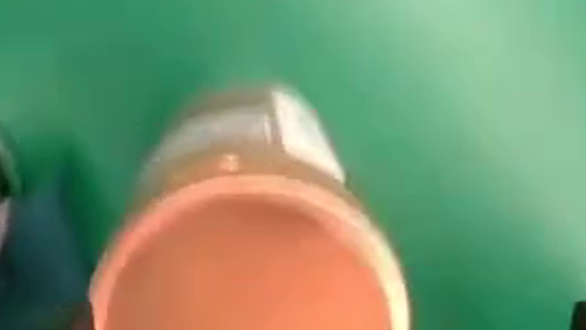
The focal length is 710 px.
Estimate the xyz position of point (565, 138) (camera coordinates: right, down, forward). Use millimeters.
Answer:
(90, -8, 237)

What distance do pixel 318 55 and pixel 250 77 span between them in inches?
0.87

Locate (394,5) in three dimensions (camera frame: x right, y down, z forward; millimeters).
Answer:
(31, -49, 222)

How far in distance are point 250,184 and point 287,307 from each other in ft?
0.076

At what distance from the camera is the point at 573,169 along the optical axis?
0.241 meters

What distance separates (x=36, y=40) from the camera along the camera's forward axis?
0.216m

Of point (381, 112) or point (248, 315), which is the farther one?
point (381, 112)

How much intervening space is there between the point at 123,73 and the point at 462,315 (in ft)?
0.470

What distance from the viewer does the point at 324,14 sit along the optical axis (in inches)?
8.71

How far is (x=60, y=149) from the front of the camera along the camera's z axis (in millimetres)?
225

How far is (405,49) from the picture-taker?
0.226 meters

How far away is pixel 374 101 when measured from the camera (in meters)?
0.230

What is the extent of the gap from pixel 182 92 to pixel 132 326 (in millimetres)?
114

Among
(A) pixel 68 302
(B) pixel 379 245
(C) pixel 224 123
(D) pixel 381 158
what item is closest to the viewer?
(B) pixel 379 245

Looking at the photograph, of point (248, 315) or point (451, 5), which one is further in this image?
point (451, 5)

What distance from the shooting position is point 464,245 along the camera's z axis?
0.803ft

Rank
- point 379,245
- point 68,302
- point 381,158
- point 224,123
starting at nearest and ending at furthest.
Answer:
point 379,245, point 224,123, point 68,302, point 381,158

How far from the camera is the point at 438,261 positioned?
0.246 metres

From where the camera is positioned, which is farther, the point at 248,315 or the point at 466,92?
the point at 466,92

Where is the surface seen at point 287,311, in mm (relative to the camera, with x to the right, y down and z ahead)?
(-1, 26, 124)

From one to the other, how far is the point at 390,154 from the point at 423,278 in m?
0.047

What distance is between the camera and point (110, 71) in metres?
0.221
